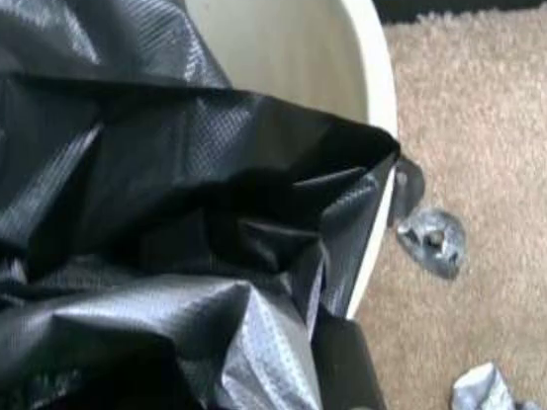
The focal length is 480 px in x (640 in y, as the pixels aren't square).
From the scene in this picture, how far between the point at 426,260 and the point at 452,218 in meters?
0.042

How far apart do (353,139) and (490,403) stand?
33.0 cm

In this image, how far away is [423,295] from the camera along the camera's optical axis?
432 mm

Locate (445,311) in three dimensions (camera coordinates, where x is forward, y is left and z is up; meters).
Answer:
(0.422, -0.151, -0.071)

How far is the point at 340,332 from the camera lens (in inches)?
3.90

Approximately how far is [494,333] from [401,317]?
0.077m

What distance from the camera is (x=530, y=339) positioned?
40.2 cm

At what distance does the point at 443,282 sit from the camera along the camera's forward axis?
0.435 metres

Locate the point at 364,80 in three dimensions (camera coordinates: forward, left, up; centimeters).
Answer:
(14.9, -2.7, 2.8)

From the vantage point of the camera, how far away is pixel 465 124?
51.4 cm

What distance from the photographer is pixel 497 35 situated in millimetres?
565

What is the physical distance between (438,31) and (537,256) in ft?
0.781

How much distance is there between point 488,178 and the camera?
18.88 inches

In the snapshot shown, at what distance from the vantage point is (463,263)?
0.441m

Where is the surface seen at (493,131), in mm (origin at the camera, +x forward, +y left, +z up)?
(506, -225, 55)

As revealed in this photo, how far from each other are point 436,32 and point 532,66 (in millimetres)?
106

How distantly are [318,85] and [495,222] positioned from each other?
0.339 meters

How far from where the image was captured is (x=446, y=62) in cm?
55.6
